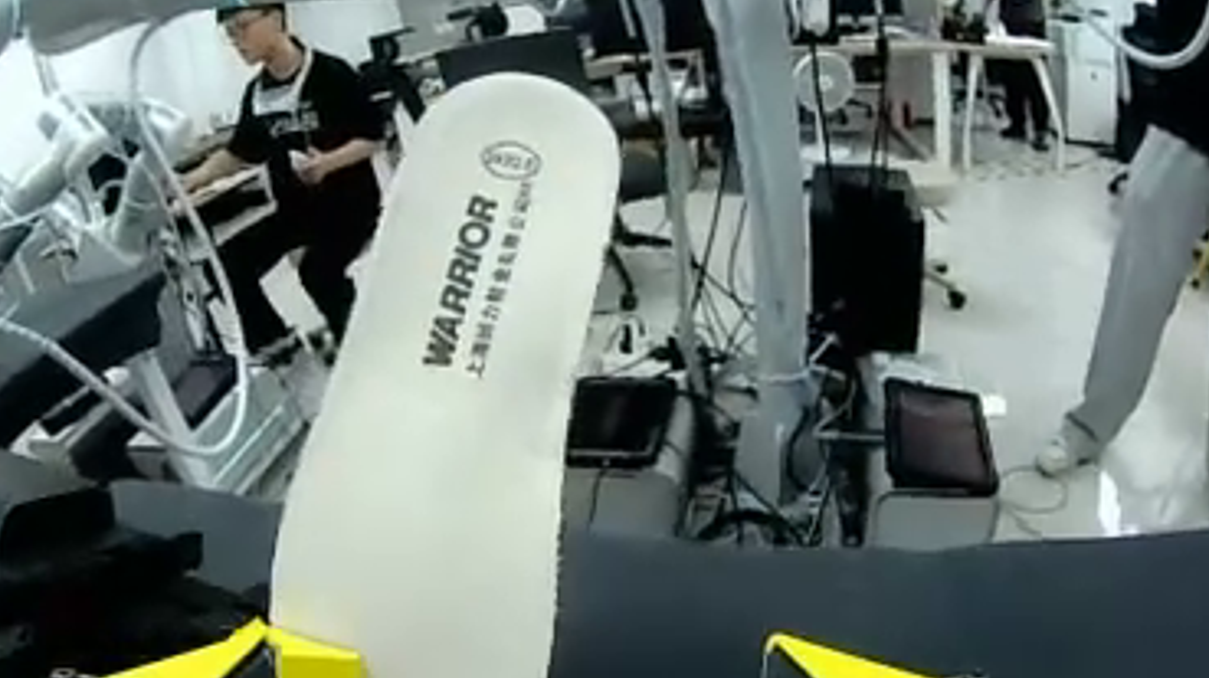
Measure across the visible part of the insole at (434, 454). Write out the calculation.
Physical span ≈ 7.4 cm
Endpoints: (309, 436), (562, 473)
Span in the image = √((562 - 309)² + (473 - 436)²) = 256 px
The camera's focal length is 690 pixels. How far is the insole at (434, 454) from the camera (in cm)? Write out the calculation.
Distance from the camera = focal length · physical span / span in the image = 690 · 7.4 / 256 = 19.9 cm
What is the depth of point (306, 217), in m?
2.066
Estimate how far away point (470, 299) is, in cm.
20.0
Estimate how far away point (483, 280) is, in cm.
20.1
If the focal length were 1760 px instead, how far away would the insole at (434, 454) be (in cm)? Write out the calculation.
Distance from the camera = focal length · physical span / span in the image = 1760 · 7.4 / 256 = 50.9 cm
